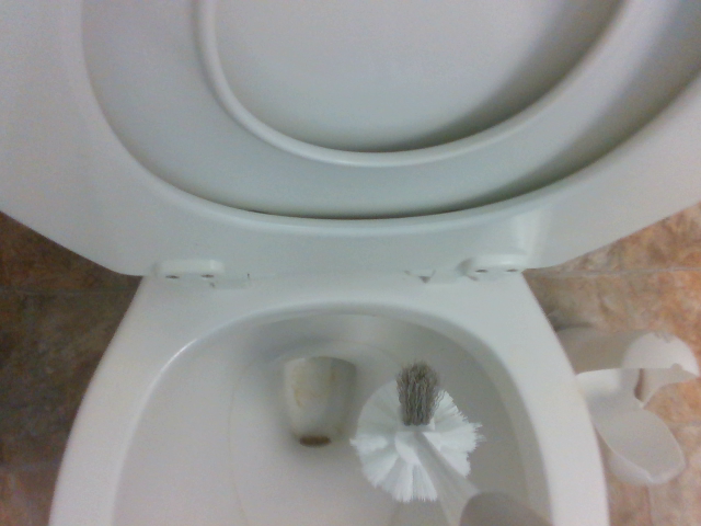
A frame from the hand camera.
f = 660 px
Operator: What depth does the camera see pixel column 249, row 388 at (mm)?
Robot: about 580 millimetres
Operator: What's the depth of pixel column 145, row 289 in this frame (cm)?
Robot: about 42.0 centimetres
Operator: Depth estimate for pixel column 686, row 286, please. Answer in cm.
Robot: about 86.6 centimetres
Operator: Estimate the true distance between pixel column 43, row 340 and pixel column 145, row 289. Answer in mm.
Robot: about 396 millimetres
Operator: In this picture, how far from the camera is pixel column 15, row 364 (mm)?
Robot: about 738 millimetres
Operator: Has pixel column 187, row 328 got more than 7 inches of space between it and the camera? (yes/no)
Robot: yes
